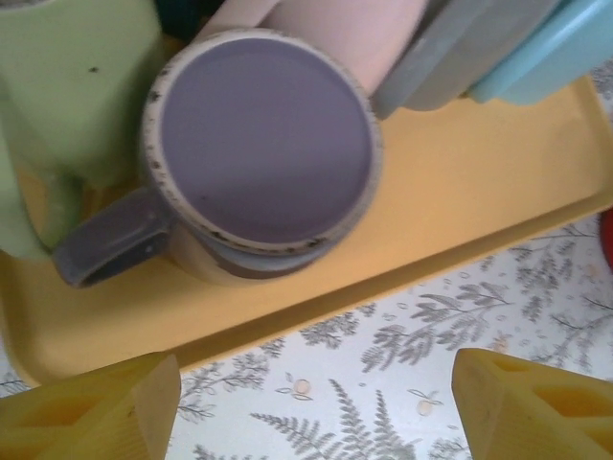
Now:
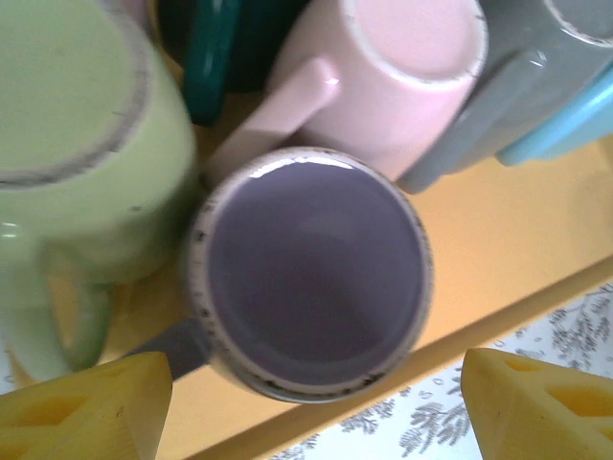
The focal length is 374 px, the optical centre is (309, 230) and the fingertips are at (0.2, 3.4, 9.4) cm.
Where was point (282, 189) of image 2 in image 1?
[238, 62]
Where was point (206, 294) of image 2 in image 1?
[158, 148]
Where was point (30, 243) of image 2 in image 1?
out of view
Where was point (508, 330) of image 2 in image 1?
[471, 258]
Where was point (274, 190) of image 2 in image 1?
[230, 62]
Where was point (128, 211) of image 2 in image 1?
[88, 72]
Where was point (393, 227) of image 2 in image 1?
[344, 110]
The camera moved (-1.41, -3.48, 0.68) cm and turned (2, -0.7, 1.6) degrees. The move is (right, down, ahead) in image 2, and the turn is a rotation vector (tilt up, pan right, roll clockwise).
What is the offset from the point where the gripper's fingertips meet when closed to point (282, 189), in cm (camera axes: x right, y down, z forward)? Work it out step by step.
Match in image 1: (238, 62)
Lens distortion: small
Corrected for the turn = (238, 62) rotated by (-2, 0.7, -1.6) degrees = (239, 80)
Shift in y = 80 − 189 = -109 px
Pixels from centre = 80 − 230 = -150 px
Depth = (focal length × move down − pixels from centre × move ahead) / shift = (374 × (-3.48) − (-150) × 0.68) / (-109) = (-1301.52 − (-102)) / (-109) = -1199.52 / (-109) = 11.0 cm
Right of the camera = (x − centre x) × depth / focal length = (282 − 309) × 11.0 / 374 = -0.8 cm
Down from the camera = (y − centre y) × depth / focal length = (189 − 230) × 11.0 / 374 = -1.2 cm
From the fingertips = (right, down, depth) − fingertips = (-0.8, -1.2, 11.0) − (0.2, 3.4, 9.4) = (-1.0, -4.6, 1.6) cm
Would the fingertips close on that exact spot? no
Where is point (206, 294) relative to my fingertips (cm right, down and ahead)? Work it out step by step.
Match in image 1: (158, 148)
Lens distortion: small
Corrected for the turn = (158, 148) rotated by (-2, 0.7, -1.6) degrees = (162, 166)
Shift in y = 166 − 294 = -128 px
Pixels from centre = 166 − 230 = -64 px
Depth = (focal length × move down − pixels from centre × move ahead) / shift = (374 × (-3.48) − (-64) × 0.68) / (-128) = (-1301.52 − (-43.52)) / (-128) = -1258 / (-128) = 9.8 cm
Right of the camera = (x − centre x) × depth / focal length = (206 − 309) × 9.8 / 374 = -2.7 cm
Down from the camera = (y − centre y) × depth / focal length = (294 − 230) × 9.8 / 374 = 1.7 cm
From the fingertips = (right, down, depth) − fingertips = (-2.7, 1.7, 9.8) − (0.2, 3.4, 9.4) = (-2.9, -1.7, 0.4) cm
Would the fingertips close on that exact spot? maybe
